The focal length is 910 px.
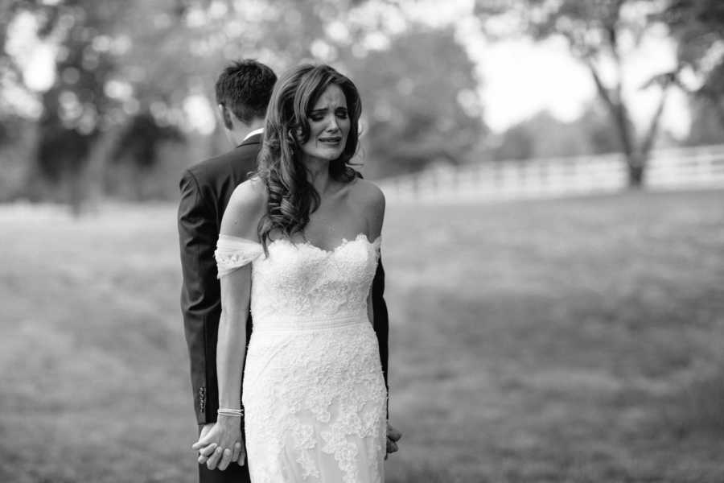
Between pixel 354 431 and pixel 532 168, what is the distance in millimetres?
32569

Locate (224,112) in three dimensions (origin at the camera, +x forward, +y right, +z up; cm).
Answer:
(374, -57, 53)

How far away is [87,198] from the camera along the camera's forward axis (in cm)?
4647

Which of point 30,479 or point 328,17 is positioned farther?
point 328,17

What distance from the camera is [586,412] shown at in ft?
36.3

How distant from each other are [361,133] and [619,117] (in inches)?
883

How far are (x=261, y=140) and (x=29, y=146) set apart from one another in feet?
156

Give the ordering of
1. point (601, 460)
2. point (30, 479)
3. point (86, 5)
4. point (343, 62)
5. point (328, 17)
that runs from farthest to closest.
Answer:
point (343, 62) → point (328, 17) → point (86, 5) → point (601, 460) → point (30, 479)

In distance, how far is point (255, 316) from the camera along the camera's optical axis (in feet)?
10.6

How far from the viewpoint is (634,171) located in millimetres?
24812

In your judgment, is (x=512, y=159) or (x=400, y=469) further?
(x=512, y=159)

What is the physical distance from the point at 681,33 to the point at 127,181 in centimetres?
6055

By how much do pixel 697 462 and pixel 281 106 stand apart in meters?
6.65

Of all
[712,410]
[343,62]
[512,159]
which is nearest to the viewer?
[712,410]

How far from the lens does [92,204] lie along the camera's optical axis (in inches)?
1602

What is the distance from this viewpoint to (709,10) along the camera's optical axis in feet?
19.7

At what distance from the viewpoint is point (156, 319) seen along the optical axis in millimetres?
14578

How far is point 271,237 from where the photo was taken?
3.16 meters

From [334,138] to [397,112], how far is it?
24.4 m

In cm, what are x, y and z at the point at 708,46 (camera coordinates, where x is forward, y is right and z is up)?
(604, 229, 129)

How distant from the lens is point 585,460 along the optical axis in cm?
848

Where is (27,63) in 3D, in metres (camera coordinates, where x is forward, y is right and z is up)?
(22.61, -8.27, 4.41)
